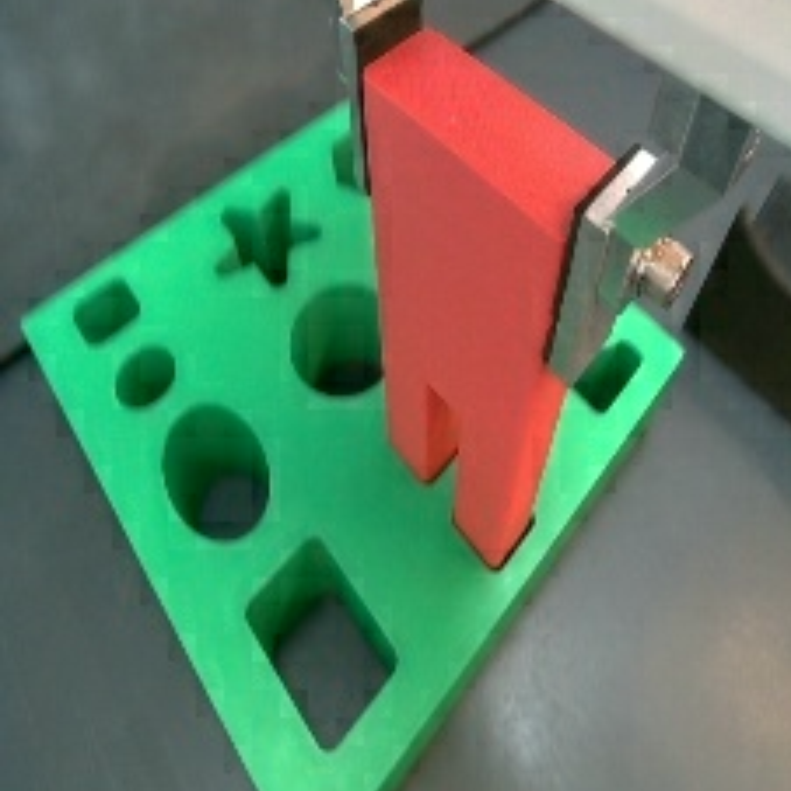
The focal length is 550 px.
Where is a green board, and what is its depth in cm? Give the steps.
Location: (236, 341)
Endpoints: (66, 291), (521, 600)
Apparent span = sqrt((521 - 66)^2 + (600 - 291)^2) = 550 px
Physical span: about 24.1 cm
Depth = focal length * physical span / apparent span = 550 * 24.1 / 550 = 24.1 cm
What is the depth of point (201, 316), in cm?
26.5
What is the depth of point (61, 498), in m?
0.272
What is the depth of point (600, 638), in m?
0.250
